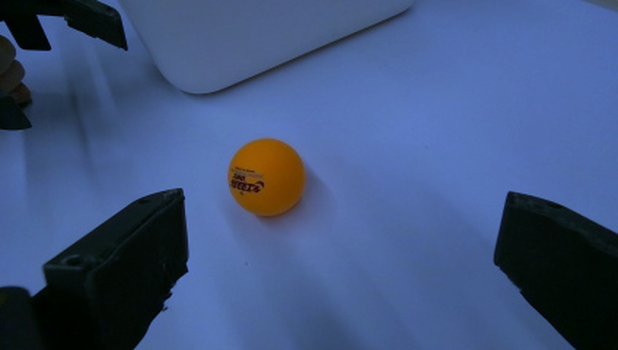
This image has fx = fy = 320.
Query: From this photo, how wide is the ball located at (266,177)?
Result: It's about 0.038 metres across.
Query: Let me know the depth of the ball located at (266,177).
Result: Maybe 0.148 metres.
